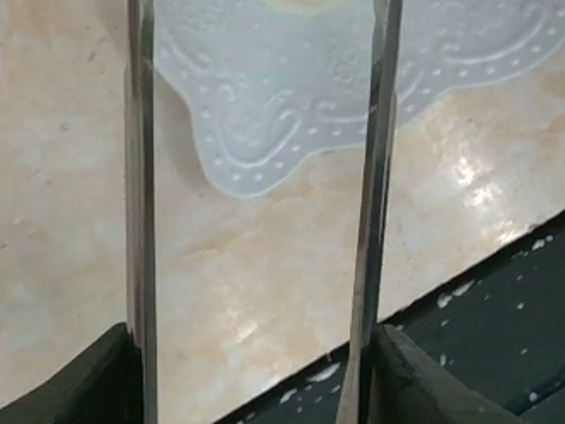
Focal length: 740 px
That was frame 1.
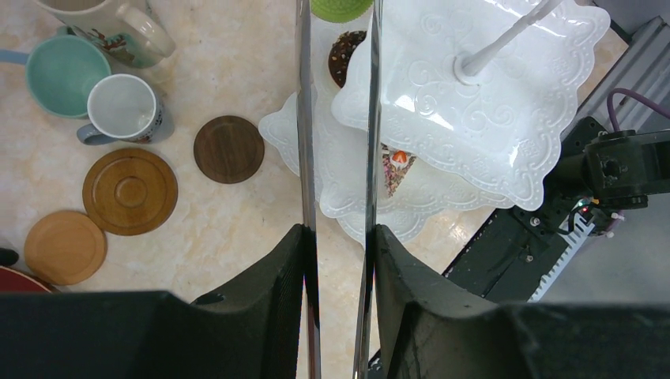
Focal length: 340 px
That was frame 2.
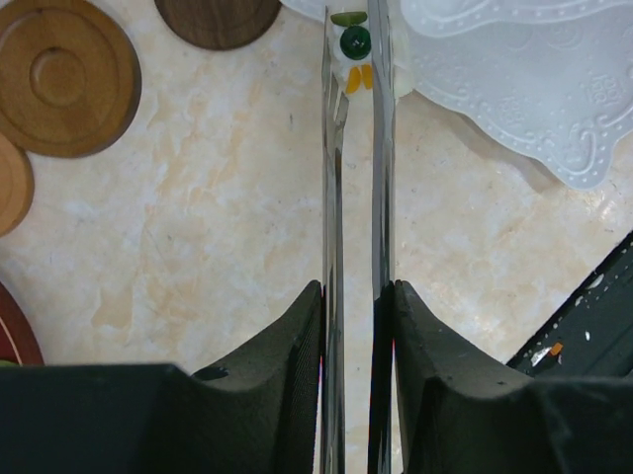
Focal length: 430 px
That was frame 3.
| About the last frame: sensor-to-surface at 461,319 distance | 29.8 cm. |
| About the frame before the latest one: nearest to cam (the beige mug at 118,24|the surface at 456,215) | The beige mug at 118,24. |
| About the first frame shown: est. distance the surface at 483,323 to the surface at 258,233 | 10.3 cm. |
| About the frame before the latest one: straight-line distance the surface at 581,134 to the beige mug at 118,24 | 61.0 cm. |
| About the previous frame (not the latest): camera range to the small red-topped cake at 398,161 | 30.4 cm. |
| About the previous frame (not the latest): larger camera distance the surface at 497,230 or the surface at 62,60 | The surface at 497,230. |
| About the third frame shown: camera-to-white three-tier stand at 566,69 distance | 26.6 cm. |
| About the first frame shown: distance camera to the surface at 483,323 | 31.3 cm. |
